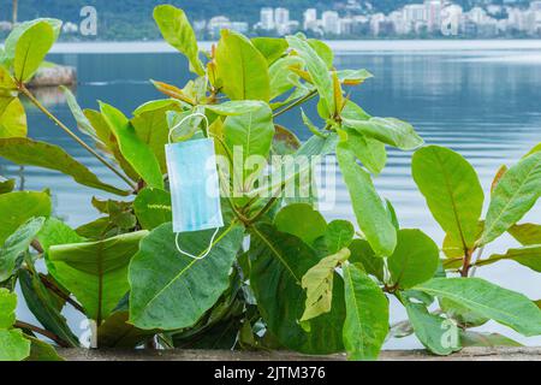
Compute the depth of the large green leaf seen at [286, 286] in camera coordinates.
2.66 m

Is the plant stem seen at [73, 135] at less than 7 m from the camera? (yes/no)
yes

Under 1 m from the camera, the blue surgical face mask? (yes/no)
no

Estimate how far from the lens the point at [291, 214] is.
2.74 m

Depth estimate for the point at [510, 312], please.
2.62 m

